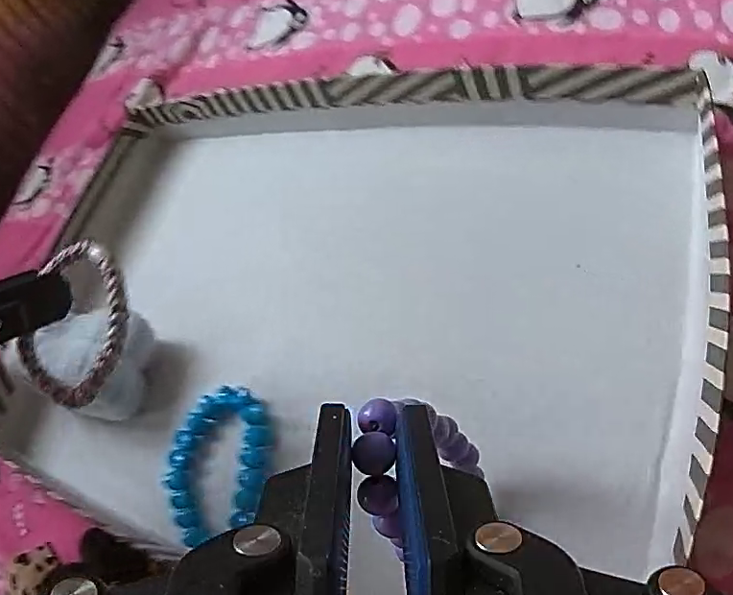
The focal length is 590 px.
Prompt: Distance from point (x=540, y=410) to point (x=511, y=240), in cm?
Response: 7.3 centimetres.

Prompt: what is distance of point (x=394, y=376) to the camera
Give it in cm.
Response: 22.7 centimetres.

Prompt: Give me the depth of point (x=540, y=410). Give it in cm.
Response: 19.9 centimetres.

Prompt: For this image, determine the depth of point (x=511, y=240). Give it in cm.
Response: 23.6 centimetres.

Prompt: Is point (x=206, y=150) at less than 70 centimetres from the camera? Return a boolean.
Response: True

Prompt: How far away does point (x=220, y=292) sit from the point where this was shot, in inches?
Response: 11.2 inches.

